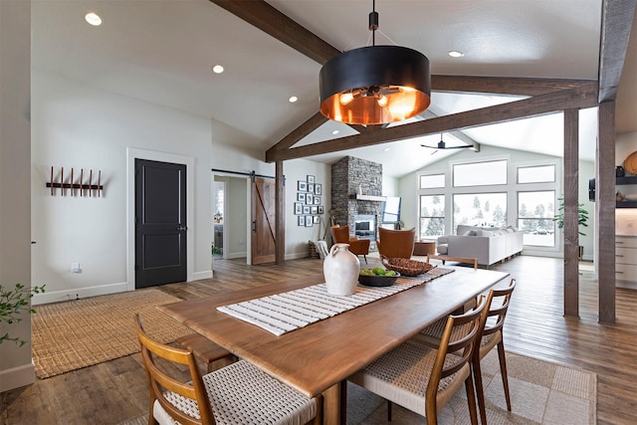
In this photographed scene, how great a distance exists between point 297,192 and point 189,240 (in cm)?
357

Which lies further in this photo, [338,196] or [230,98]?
[338,196]

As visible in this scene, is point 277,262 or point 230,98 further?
point 277,262

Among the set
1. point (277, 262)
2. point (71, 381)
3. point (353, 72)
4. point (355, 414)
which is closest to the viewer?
point (353, 72)

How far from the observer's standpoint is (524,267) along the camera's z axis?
6871 millimetres

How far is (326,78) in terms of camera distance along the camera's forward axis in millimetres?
1639

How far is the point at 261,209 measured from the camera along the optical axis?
24.7 ft

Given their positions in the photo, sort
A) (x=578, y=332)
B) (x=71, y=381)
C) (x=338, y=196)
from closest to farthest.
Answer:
(x=71, y=381) < (x=578, y=332) < (x=338, y=196)

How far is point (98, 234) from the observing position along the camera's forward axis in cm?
443

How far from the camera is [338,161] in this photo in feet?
30.7

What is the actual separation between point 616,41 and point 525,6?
2.36 feet

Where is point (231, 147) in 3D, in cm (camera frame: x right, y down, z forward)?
(-192, -143, 692)

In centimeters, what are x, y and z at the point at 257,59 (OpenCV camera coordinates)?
(-84, -211, 432)

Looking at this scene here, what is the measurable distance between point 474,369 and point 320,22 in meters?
3.63

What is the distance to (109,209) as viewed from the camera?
455 centimetres

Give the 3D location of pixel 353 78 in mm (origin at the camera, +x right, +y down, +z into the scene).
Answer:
(170, -647, 1509)

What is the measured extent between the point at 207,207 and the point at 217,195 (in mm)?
3346

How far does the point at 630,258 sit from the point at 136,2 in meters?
7.41

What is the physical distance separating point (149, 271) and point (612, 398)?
213 inches

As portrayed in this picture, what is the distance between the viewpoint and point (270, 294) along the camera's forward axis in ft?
6.10

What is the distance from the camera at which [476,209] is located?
33.4ft

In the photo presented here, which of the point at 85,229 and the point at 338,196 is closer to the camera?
the point at 85,229

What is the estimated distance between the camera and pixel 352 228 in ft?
30.2
